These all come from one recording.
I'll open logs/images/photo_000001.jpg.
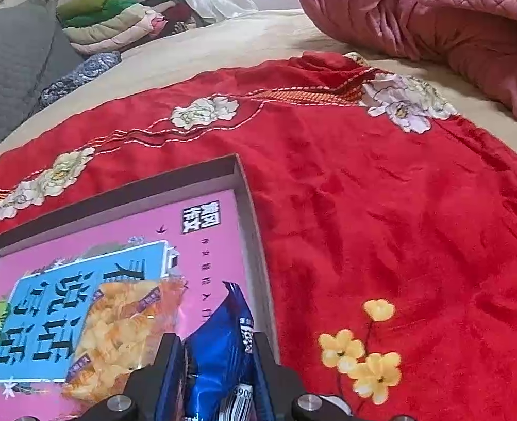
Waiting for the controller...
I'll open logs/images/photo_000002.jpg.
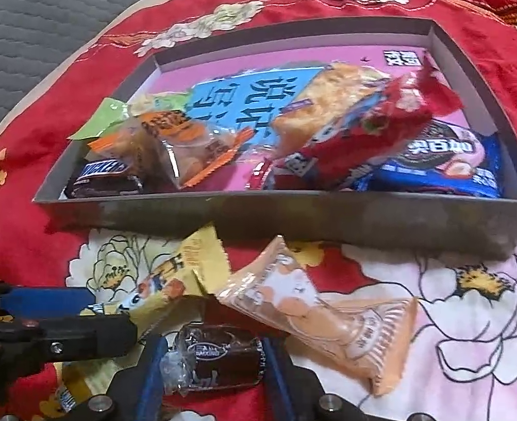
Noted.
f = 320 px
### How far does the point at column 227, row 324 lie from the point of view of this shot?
12.7 cm

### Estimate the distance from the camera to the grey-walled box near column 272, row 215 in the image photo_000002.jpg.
13.8 cm

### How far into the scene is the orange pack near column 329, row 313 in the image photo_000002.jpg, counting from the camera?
10.4 cm

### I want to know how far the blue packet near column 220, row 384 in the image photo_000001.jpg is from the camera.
9.5 cm

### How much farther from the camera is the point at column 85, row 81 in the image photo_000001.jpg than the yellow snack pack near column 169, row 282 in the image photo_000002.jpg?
91.6 cm

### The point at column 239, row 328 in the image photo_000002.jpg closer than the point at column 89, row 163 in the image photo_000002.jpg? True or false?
true

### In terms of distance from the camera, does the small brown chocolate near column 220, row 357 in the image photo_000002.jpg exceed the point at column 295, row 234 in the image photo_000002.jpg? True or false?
false

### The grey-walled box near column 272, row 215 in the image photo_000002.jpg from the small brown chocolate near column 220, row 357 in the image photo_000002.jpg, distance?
6.4 cm

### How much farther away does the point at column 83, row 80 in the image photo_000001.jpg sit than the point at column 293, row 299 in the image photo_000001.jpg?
86.5 cm

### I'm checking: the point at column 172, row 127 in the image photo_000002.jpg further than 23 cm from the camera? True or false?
false

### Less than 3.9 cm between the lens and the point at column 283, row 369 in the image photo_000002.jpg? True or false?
false

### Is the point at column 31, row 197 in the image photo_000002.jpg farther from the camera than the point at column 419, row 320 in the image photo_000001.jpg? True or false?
true

